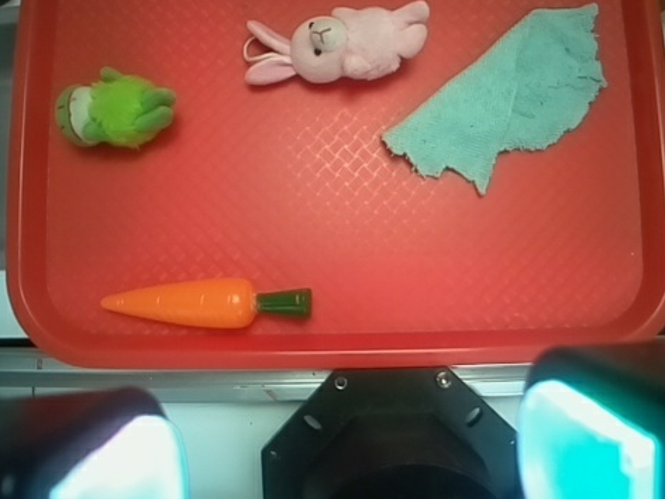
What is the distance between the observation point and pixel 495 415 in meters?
0.258

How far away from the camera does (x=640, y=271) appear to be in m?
0.272

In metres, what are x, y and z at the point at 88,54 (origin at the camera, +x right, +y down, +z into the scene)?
(-0.156, -0.124, 0.294)

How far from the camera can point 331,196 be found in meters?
0.281

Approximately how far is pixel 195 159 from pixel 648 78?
0.945ft

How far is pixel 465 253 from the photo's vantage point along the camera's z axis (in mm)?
276

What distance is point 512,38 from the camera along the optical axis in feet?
0.920

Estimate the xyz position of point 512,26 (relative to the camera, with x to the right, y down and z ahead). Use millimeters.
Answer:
(113, -141, 283)

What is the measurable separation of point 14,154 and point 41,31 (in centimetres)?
8.1

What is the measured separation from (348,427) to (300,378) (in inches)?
1.64

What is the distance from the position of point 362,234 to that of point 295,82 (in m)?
0.102

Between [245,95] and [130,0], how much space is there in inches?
3.97

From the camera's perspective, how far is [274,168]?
284 millimetres

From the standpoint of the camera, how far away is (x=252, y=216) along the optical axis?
0.929ft

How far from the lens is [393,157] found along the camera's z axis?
0.281 metres

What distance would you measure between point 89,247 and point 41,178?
0.054 meters

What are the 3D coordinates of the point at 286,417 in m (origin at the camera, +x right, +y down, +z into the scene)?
(-0.028, 0.101, 0.280)

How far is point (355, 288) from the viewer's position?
278 millimetres
